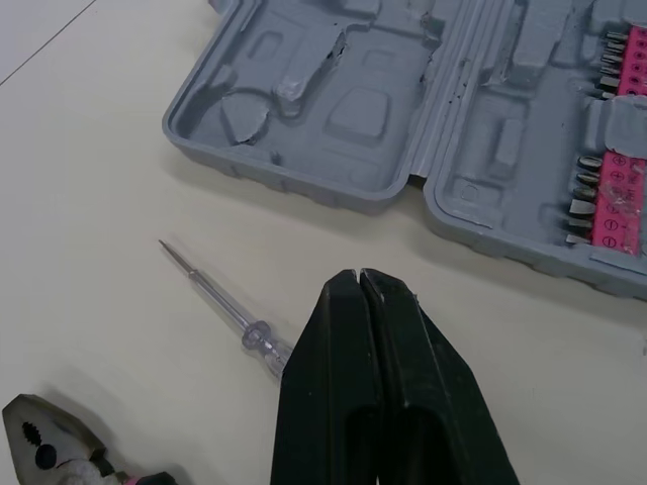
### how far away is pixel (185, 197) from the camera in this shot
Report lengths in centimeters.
about 19.5 centimetres

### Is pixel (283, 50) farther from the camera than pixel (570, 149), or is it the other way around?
pixel (283, 50)

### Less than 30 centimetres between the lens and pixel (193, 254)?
yes

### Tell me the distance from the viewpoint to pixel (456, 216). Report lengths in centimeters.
about 16.6 centimetres

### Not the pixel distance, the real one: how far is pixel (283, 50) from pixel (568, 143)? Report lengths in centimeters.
about 15.3 centimetres

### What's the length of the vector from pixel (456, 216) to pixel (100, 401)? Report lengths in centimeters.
about 16.7 centimetres

